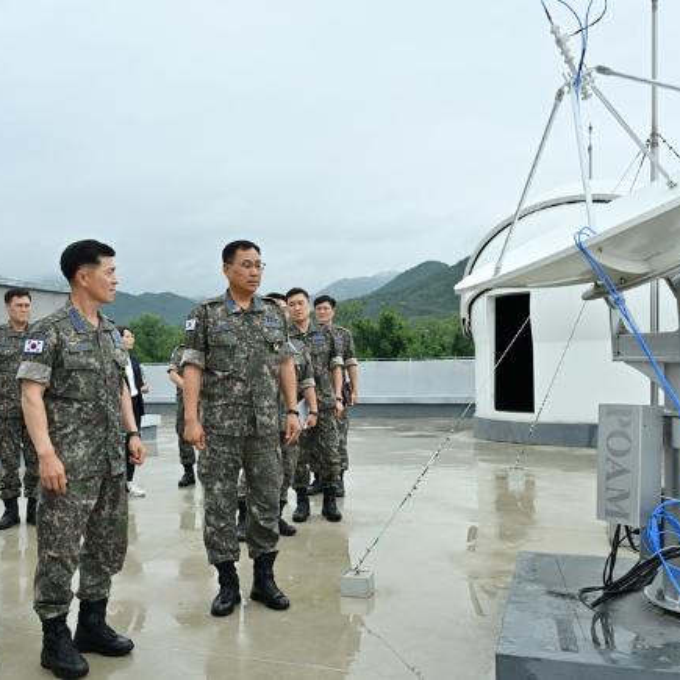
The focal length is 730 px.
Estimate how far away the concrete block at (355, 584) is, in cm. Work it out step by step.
Endpoints: (340, 584), (374, 584)
Actual size ≈ 19.1 cm
Apparent size = 374 - 340 = 34 px
Distance = focal length · actual size / apparent size = 730 · 19.1 / 34 = 410.1 cm
